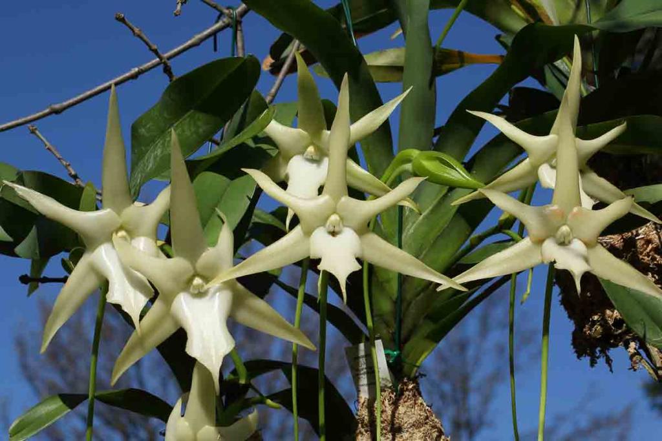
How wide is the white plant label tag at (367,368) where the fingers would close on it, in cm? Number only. 2.6
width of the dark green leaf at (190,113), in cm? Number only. 4.7
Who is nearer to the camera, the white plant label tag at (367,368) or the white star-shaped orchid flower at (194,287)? white star-shaped orchid flower
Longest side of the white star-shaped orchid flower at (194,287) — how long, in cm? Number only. 14.4
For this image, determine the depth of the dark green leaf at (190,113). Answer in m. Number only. 0.837
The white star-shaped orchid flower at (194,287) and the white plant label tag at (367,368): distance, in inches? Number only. 9.4
